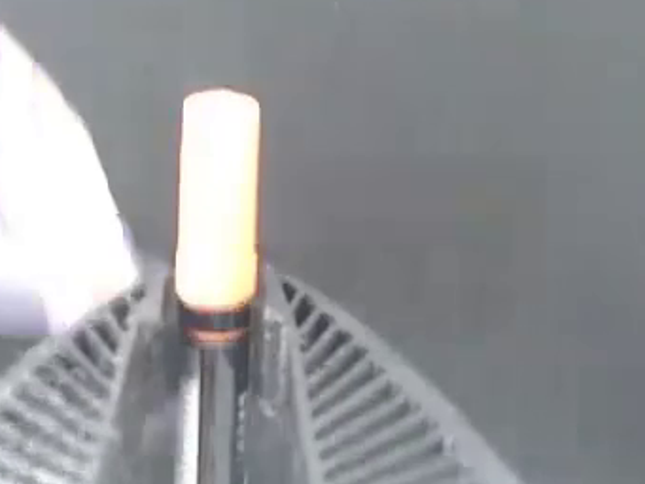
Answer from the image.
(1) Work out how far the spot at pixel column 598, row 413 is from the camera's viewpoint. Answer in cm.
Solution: 27.0 centimetres
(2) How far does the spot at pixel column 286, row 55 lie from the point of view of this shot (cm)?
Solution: 32.3 centimetres
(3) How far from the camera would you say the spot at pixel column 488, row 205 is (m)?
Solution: 0.298 metres
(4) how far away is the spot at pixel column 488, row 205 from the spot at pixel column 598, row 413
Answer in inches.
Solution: 3.0 inches
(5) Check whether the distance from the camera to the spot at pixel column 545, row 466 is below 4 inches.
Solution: nope
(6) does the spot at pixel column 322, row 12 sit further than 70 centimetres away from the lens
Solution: nope
